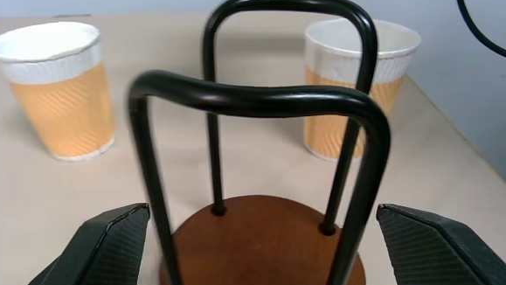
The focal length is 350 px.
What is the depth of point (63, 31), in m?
0.261
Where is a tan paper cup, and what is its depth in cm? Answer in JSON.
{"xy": [52, 66], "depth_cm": 22.1}
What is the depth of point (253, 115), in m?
0.077
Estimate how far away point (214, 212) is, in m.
0.208
